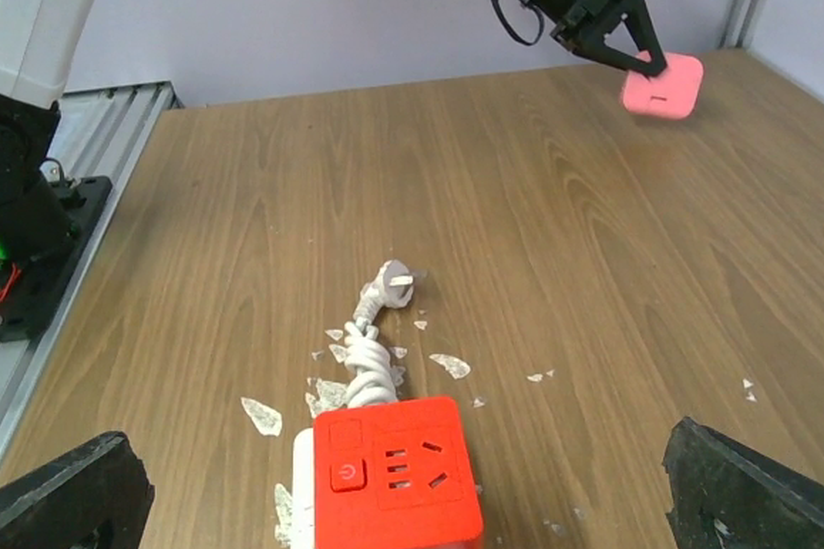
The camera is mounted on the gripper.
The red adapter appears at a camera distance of 7.6 inches.
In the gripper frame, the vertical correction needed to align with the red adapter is 3.7 inches down.
